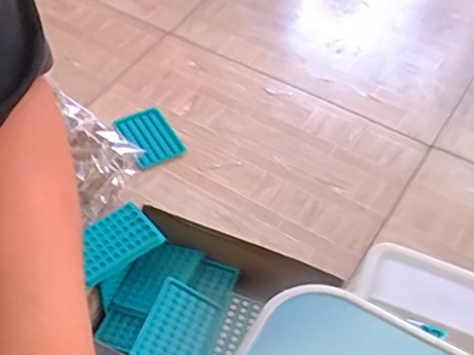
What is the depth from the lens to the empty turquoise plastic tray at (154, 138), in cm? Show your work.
Opposite edges: (134, 112), (165, 161)
Actual size parallel to the image plane ≈ 11.1 cm
Size in the image = √((165 − 134)² + (161 − 112)²) = 58 px
Focal length ≈ 590 px
Depth = focal length × actual size ÷ size in the image = 590 × 11.1 ÷ 58 = 112.9 cm
